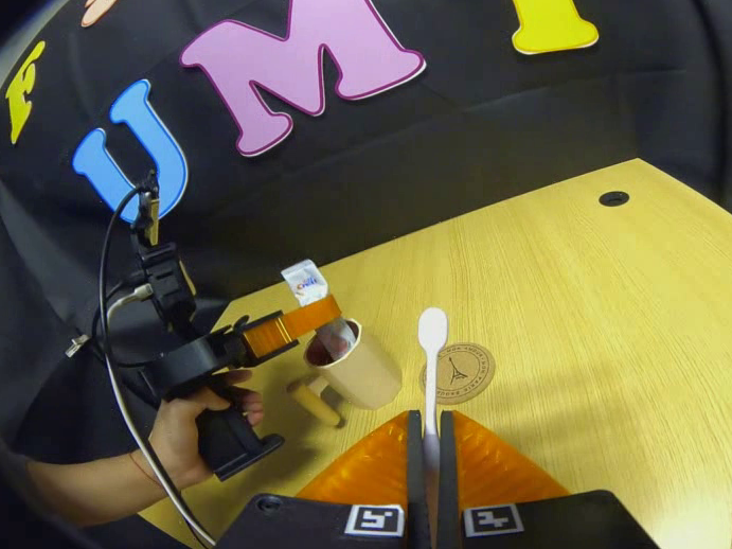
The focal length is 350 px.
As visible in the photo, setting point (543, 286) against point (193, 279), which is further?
point (193, 279)

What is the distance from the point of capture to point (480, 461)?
0.310 ft

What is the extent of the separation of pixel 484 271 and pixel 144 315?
937mm

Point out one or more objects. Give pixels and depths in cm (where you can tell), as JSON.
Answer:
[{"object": "desk", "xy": [668, 321], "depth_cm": 23.5}, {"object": "round coaster", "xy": [461, 371], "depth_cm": 34.5}, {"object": "toothpaste", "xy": [305, 281]}, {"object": "cup", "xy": [363, 368], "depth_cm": 33.4}]

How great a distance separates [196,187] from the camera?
61.1cm

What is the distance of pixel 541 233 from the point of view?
18.49 inches

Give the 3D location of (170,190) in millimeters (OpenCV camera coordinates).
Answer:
(-417, -192, 609)

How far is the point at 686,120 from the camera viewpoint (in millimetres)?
391

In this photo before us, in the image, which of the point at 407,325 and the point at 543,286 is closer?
the point at 543,286

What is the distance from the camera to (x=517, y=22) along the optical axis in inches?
14.18

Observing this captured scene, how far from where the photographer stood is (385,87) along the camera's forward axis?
1.558 feet

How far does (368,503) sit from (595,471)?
0.743 ft

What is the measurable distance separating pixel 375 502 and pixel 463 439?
5.0cm

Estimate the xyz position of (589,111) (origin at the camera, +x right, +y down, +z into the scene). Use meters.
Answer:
(0.397, -0.344, 0.458)

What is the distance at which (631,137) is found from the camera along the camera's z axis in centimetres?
47.1

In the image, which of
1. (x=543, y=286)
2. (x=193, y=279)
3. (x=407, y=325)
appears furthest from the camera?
(x=193, y=279)

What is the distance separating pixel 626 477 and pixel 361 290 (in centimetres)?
51.0

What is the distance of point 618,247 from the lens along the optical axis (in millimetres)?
356
